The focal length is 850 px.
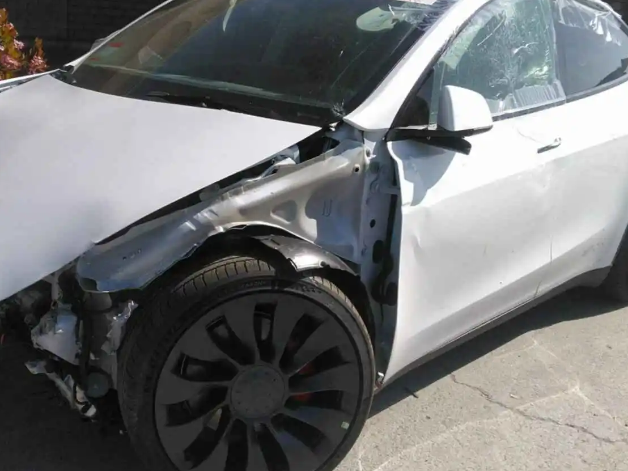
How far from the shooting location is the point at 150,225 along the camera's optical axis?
8.43 feet

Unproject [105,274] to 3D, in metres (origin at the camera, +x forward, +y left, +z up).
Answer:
(2.47, 0.62, -0.12)

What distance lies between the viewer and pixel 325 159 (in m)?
2.84

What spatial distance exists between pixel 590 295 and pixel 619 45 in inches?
56.0

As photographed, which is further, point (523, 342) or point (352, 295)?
point (523, 342)

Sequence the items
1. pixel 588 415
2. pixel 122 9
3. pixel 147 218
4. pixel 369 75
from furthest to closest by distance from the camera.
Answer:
1. pixel 122 9
2. pixel 588 415
3. pixel 369 75
4. pixel 147 218

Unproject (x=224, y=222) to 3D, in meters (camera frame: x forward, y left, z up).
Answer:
(2.60, 0.27, 0.04)

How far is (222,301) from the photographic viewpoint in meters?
2.56

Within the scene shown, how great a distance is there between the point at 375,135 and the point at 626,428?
1.73 metres

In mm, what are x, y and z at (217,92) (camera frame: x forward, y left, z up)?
(3191, 363, 540)

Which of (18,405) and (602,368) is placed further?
(602,368)

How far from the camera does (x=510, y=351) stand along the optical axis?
4.31 m

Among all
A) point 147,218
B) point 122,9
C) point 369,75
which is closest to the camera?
point 147,218

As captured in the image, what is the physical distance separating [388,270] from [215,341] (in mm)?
714

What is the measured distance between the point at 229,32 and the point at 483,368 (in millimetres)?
1936

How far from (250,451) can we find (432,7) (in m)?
1.87

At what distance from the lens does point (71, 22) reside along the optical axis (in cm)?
1165

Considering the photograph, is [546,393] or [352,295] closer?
[352,295]

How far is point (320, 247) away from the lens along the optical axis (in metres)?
2.83

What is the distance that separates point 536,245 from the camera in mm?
3754

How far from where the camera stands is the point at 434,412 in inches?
143

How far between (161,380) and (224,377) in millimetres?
213

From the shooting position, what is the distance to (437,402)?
12.2ft
